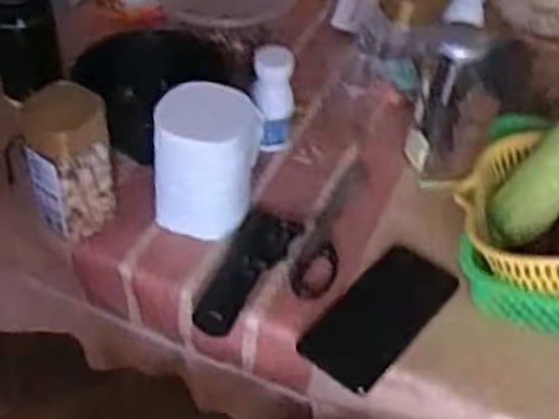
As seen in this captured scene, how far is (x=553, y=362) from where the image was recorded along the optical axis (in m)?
0.698

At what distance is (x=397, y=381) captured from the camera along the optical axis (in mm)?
688

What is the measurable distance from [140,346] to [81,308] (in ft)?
0.240

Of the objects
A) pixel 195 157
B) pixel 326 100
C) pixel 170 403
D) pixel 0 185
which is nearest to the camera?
pixel 195 157

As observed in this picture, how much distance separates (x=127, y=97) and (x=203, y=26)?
0.383ft

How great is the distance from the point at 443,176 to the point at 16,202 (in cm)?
44.3

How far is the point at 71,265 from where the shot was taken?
78.7 centimetres

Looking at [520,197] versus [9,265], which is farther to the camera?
[9,265]

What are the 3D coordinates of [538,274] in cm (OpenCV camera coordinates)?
(21.2, 5.3, 65.4)

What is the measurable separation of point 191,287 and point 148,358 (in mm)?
136

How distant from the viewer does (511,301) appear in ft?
2.265

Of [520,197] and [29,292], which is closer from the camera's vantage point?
[520,197]

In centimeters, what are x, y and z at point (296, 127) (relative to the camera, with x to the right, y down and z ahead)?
(1.9, -9.4, 90.4)

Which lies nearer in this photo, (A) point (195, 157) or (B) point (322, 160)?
(A) point (195, 157)

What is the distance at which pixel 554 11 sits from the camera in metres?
1.022

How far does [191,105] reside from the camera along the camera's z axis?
710mm

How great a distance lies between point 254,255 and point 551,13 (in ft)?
1.806

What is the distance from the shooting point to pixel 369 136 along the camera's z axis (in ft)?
2.919

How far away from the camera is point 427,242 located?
2.608 ft

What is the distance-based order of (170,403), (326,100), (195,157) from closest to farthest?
(195,157), (326,100), (170,403)

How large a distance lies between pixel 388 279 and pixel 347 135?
0.552ft

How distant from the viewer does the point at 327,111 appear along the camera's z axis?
0.916m

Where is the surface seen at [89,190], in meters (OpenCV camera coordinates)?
(-0.176, -0.018, 0.726)
